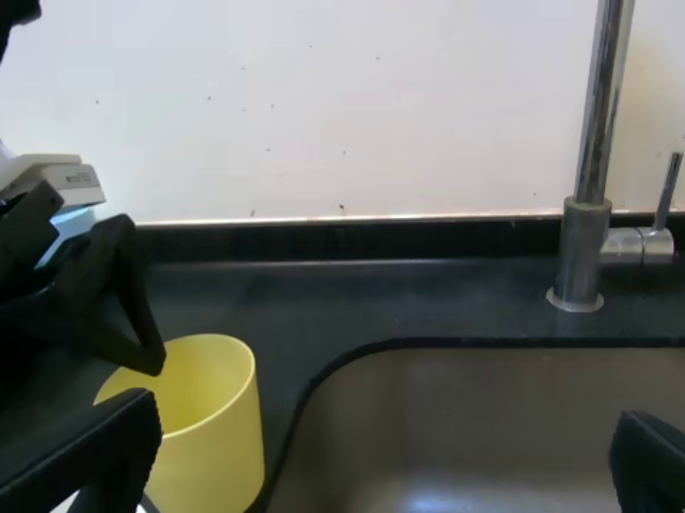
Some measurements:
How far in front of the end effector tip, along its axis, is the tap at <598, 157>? Approximately 29.7 cm.
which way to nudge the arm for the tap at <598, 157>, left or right From what I can see, right.
